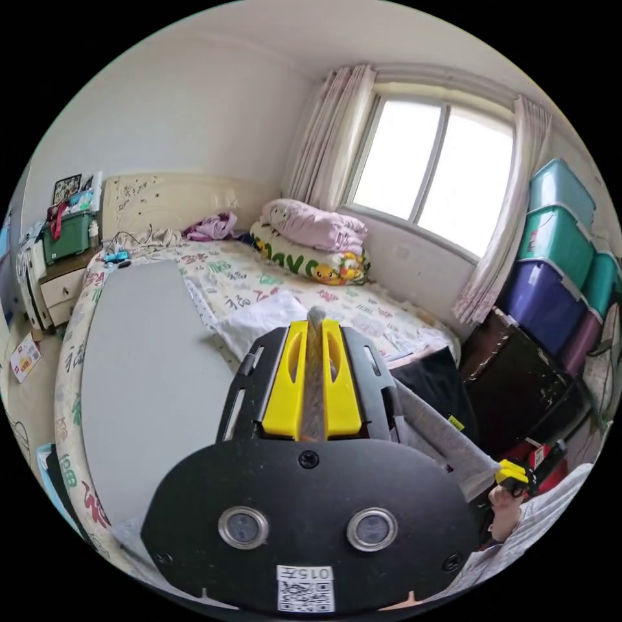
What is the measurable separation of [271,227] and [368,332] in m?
1.32

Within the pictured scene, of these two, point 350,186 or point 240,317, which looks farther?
point 350,186

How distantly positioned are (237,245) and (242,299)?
3.358 feet

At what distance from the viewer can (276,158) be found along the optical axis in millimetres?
1855

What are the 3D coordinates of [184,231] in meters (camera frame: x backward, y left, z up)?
(-1.491, 1.348, 0.884)

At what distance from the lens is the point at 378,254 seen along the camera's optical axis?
1.67 metres

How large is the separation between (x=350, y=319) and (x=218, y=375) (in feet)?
2.37

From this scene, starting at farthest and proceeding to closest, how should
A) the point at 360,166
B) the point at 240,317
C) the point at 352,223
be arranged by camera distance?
the point at 360,166 > the point at 352,223 > the point at 240,317

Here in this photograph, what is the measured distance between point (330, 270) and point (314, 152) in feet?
5.14

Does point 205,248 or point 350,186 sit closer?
point 205,248

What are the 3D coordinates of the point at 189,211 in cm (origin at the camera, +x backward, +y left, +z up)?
(-147.5, 132.0, 111.6)

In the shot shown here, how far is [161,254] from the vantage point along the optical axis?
1.06m

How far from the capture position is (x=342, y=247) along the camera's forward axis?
1.26m

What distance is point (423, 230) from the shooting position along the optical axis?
4.667ft

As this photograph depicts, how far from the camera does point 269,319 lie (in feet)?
2.03

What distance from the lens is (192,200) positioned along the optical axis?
4.718ft

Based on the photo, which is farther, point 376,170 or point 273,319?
point 376,170

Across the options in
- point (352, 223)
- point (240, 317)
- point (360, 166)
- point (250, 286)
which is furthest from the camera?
point (360, 166)

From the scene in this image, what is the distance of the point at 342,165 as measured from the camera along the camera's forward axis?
1529mm

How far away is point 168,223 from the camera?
136.8 centimetres

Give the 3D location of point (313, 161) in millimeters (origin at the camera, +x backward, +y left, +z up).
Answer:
(-1620, 3, 1764)

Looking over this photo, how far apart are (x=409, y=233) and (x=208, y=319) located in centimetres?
167.4

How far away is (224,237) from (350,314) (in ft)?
5.00
